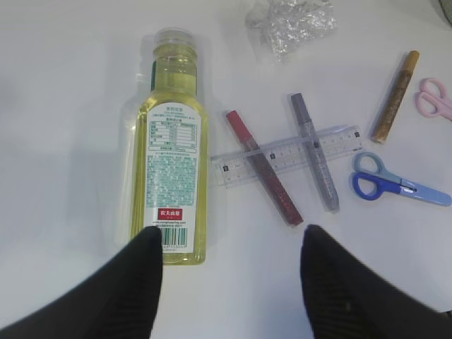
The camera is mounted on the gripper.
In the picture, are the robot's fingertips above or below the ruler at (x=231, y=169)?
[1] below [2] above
1

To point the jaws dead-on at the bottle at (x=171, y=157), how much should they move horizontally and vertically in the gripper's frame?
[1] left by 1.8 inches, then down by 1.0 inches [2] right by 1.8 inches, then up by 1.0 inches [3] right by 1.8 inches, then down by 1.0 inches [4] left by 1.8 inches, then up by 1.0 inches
1

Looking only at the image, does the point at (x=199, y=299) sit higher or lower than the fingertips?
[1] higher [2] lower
2

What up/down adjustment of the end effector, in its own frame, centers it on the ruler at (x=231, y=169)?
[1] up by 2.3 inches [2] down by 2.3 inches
2

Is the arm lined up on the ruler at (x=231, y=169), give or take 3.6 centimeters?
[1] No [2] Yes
1

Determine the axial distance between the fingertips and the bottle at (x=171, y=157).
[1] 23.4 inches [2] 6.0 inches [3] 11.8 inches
2

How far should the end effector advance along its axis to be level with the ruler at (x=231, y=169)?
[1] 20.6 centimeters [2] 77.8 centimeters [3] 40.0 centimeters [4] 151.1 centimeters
1

